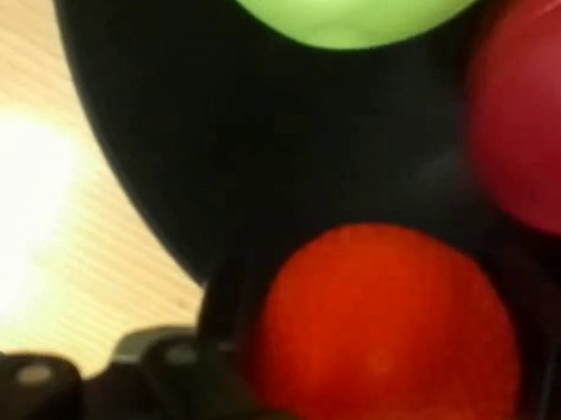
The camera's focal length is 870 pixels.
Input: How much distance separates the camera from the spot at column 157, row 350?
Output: Close to 4.8 inches.
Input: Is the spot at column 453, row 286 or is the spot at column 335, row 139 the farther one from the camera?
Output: It would be the spot at column 335, row 139.
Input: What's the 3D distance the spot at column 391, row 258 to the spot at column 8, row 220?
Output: approx 5.9 inches
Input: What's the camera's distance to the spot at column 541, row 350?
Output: The depth is 5.4 inches.
